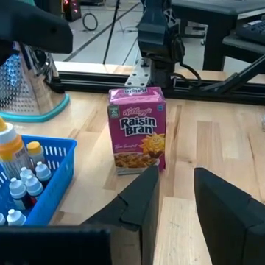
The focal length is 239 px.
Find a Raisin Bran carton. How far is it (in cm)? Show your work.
Position in the image: (138, 129)
Edges: (109, 132), (166, 129)
Apparent span = √((166 − 109)² + (132 − 129)²) = 57 px
Actual span ≈ 7.4 cm
Depth = focal length × actual span ÷ apparent span = 239 × 7.4 ÷ 57 = 31.0 cm
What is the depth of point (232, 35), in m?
0.720
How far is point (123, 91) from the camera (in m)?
0.307
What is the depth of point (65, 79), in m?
0.611
